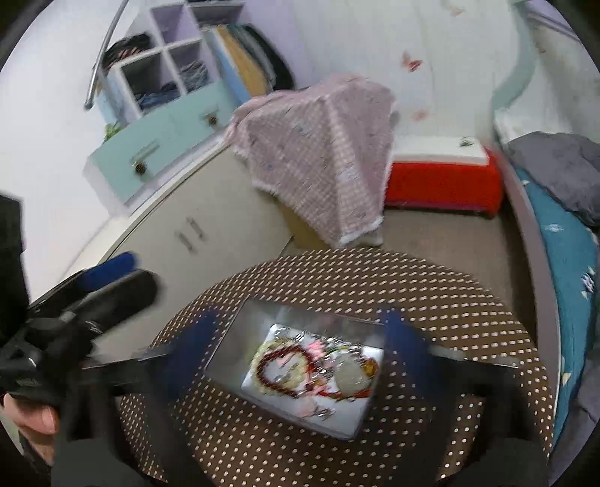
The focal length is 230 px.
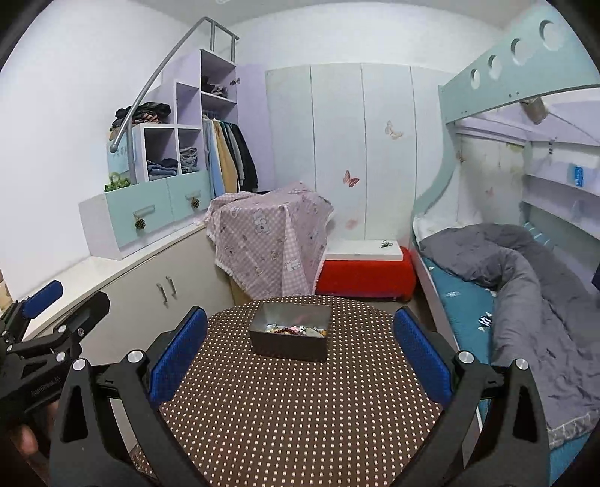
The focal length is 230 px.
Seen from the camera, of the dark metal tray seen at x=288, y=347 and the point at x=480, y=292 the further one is the point at x=480, y=292.
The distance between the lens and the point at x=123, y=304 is 68.1 cm.
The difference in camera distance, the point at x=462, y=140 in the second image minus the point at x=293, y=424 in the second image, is 108.3 cm.
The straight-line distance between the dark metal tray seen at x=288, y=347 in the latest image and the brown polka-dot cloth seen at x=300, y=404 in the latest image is 11.0 cm.
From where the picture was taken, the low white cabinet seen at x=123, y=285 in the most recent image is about 69.2 cm away.
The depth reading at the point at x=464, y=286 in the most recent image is 97.0 cm.
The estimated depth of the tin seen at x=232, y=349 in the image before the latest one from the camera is 20.9 cm.
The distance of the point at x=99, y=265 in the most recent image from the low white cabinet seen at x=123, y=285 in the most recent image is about 23.2 cm.
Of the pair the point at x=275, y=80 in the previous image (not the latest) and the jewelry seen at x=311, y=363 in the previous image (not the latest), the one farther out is the point at x=275, y=80 in the previous image (not the latest).
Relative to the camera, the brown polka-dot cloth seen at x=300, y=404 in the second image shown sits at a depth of 30.1 cm.
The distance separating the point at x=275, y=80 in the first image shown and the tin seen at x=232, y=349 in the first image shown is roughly 137.8 cm.
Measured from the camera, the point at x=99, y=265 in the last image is 74.3 cm away.
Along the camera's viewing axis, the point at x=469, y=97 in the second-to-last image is 86.3 cm out.
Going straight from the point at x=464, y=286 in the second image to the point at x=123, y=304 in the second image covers 156.3 cm.
